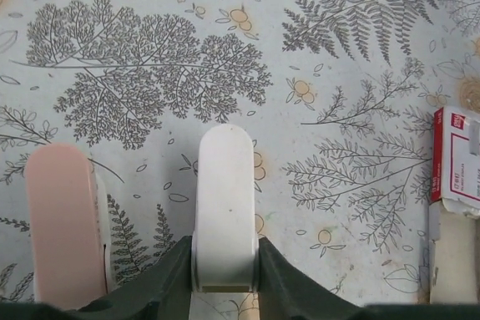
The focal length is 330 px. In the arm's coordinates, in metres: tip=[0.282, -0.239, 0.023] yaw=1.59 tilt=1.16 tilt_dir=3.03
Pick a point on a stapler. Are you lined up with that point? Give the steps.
Stapler: pixel (226, 184)
Spot straight below the gripper: (224, 245)
Error right in the picture ≈ -0.008 m
Error up in the picture ≈ 0.019 m
Picture right, in the arm's axes = (cos(yaw), sin(yaw)) = (cos(1.59), sin(1.59)) = (-0.019, 1.000)
Picture up, in the arm's axes = (-sin(yaw), cos(yaw)) = (-1.000, -0.019)
Move = error right × picture right + error up × picture up = -0.008 × (-0.019, 1.000) + 0.019 × (-1.000, -0.019) = (-0.019, -0.008) m
Target = tip + move = (0.282, -0.239) + (-0.019, -0.008) = (0.263, -0.247) m
Length of the move = √((-0.019)² + (-0.008)²) = 0.021 m
Lined up (within 0.02 m)? 0.021 ≥ 0.02, so no
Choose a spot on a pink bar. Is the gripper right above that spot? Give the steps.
Pink bar: pixel (64, 218)
Spot straight below the gripper: (224, 245)
Error right in the picture ≈ -0.064 m
Error up in the picture ≈ 0.004 m
Picture right, in the arm's axes = (cos(yaw), sin(yaw)) = (cos(1.59), sin(1.59)) = (-0.019, 1.000)
Picture up, in the arm's axes = (-sin(yaw), cos(yaw)) = (-1.000, -0.019)
Move = error right × picture right + error up × picture up = -0.064 × (-0.019, 1.000) + 0.004 × (-1.000, -0.019) = (-0.003, -0.064) m
Target = tip + move = (0.282, -0.239) + (-0.003, -0.064) = (0.279, -0.303) m
Length of the move = √((-0.003)² + (-0.064)²) = 0.064 m
Lined up (within 0.02 m)? 0.064 ≥ 0.02, so no
